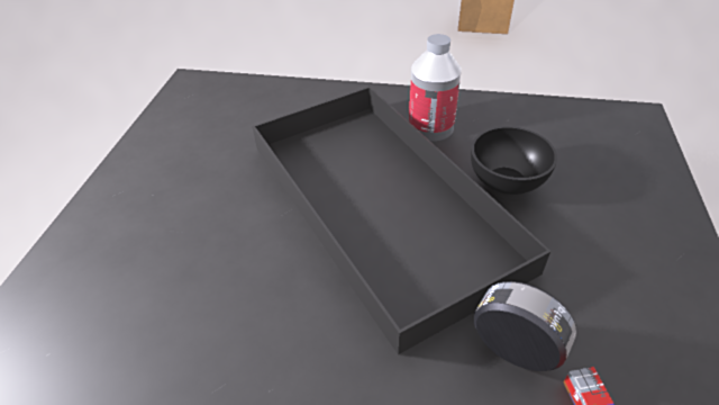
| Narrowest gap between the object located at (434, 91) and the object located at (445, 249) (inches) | 0.8 |
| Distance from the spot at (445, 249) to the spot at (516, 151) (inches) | 7.4 |
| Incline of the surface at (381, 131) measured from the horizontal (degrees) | 1 |
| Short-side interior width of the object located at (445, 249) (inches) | 7.2 |
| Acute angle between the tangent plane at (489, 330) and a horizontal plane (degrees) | 90 |
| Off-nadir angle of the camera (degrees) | 45 |
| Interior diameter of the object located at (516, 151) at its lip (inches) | 3.8 |
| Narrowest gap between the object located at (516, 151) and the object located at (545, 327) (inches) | 6.4 |
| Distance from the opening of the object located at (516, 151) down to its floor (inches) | 1.8 |
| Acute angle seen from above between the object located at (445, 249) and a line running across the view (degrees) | 60 |
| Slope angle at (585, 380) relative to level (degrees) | 0 |
